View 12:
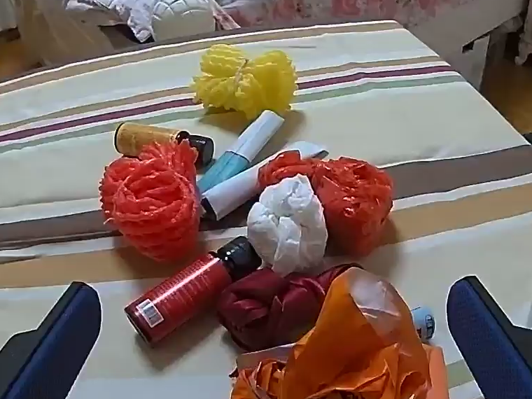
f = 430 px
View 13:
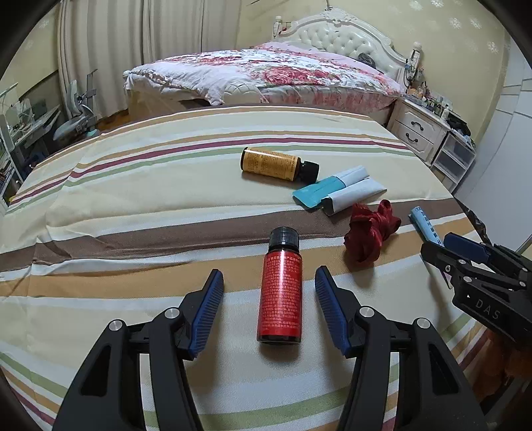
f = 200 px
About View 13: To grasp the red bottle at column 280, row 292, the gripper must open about 2.3 centimeters.
